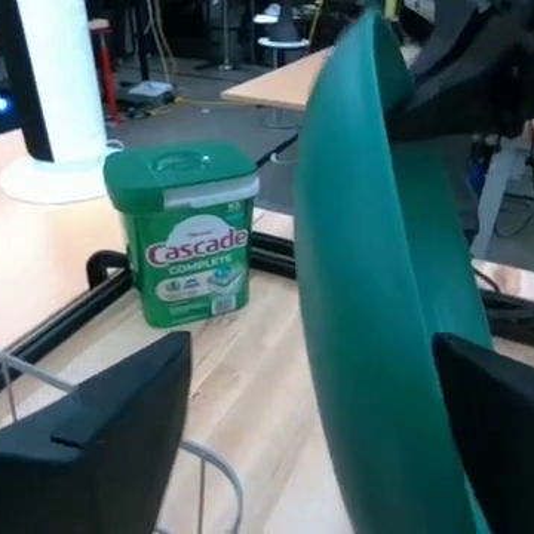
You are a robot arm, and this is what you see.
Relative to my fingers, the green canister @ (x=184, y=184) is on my left.
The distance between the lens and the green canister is 505 mm.
